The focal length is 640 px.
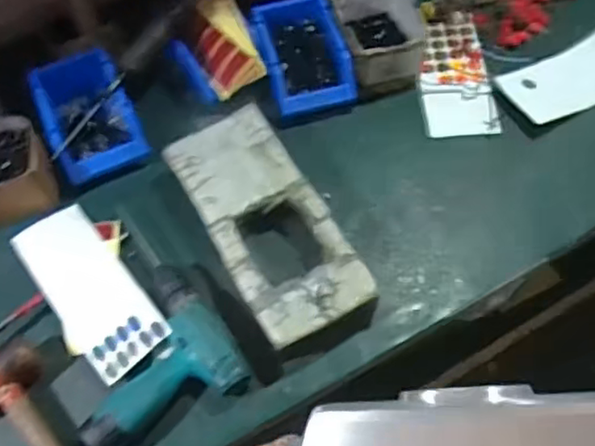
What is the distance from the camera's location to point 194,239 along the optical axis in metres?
0.88

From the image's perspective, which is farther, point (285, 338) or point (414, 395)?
point (285, 338)

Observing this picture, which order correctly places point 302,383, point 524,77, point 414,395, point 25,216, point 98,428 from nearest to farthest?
point 414,395
point 98,428
point 302,383
point 25,216
point 524,77

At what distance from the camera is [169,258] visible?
84.4 cm

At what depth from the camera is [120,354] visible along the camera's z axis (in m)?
0.77

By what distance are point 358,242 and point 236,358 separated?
0.23 m

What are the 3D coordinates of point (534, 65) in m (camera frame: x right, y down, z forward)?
(0.372, -0.248, 0.990)

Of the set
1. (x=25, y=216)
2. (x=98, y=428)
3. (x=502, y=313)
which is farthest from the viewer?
(x=502, y=313)

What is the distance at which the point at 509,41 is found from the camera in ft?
3.36

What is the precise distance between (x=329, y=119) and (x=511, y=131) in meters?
0.27

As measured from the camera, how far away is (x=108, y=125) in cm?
97.9

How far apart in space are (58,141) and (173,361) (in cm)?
35.3

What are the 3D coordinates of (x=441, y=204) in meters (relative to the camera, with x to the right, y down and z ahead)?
(0.203, -0.026, 0.894)

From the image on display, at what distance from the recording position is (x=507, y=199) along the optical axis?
883 millimetres

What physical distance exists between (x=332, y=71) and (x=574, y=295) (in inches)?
32.67

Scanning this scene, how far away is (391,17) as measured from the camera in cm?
100.0

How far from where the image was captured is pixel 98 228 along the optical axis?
0.87 meters

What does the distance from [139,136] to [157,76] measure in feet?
0.40

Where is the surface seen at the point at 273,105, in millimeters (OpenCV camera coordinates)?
(-35, -172, 931)

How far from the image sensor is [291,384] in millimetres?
781

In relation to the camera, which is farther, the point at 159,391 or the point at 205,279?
the point at 205,279

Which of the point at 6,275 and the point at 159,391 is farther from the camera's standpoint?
the point at 6,275

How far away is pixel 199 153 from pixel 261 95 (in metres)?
0.14
